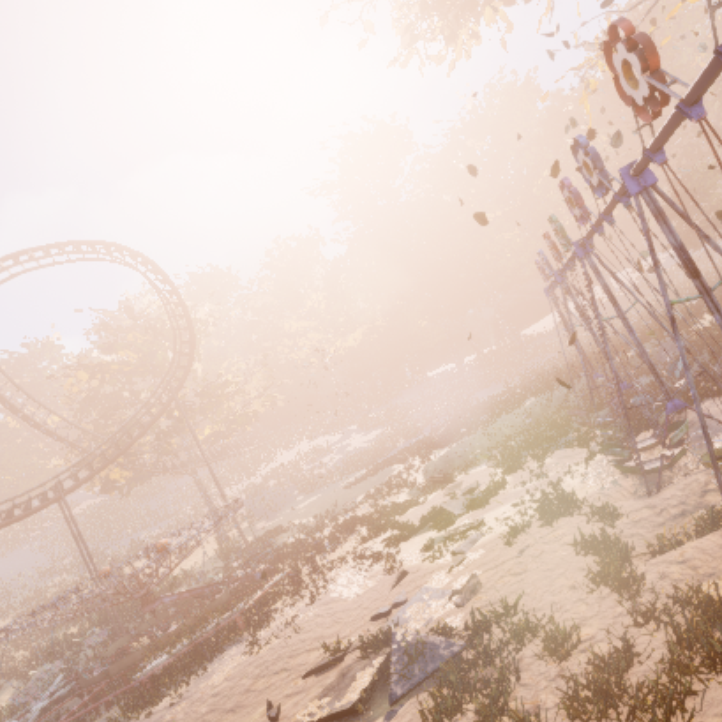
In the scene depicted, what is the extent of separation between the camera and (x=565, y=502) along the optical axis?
49.5ft

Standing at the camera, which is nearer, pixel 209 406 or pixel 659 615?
pixel 659 615

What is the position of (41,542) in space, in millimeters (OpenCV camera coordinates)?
(-38352, 21838, 73271)

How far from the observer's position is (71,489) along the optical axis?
3366 cm

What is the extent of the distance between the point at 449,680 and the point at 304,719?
366cm

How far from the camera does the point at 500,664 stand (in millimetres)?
9081

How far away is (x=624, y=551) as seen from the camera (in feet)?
35.6

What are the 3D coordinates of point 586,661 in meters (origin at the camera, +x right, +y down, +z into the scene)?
(3.48, 4.56, 8.60)

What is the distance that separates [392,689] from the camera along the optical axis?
10851 millimetres

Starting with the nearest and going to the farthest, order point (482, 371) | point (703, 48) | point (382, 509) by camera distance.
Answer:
point (703, 48) → point (382, 509) → point (482, 371)

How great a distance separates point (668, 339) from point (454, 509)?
15.8m

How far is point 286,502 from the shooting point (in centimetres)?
5142

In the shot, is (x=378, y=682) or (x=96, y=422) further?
(x=96, y=422)

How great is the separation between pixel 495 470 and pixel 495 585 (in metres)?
11.2

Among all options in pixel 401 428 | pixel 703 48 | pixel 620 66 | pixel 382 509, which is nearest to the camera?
pixel 620 66

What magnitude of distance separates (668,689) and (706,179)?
44550 mm

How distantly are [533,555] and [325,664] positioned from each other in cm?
563

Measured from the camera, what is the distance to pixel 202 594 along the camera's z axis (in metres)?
25.5

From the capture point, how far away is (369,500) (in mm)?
32748

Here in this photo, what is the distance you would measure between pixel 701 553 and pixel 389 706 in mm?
6295

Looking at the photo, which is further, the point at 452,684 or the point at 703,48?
the point at 703,48

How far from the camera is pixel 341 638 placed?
611 inches

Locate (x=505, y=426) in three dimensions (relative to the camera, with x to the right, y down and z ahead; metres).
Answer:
(8.54, 3.75, 32.51)
